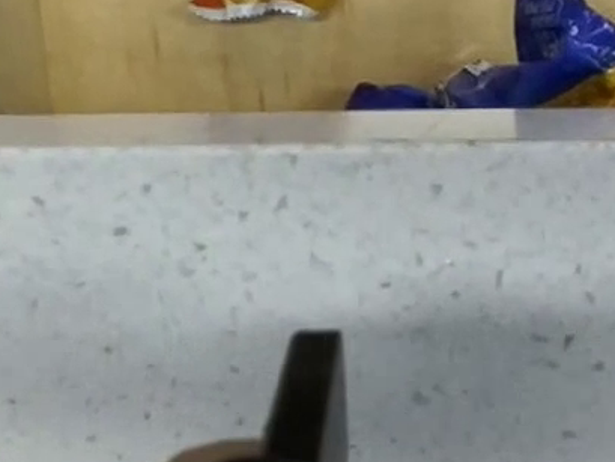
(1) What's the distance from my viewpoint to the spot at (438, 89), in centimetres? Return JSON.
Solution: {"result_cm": 35.6}
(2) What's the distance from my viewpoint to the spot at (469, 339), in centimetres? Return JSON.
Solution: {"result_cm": 22.4}
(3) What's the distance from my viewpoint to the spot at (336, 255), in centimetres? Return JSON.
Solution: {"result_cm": 22.4}
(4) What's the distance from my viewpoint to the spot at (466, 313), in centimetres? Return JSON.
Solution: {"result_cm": 22.2}
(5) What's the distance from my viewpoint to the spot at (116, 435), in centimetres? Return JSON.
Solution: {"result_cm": 24.5}
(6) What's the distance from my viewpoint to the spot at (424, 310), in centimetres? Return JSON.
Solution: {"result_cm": 22.4}
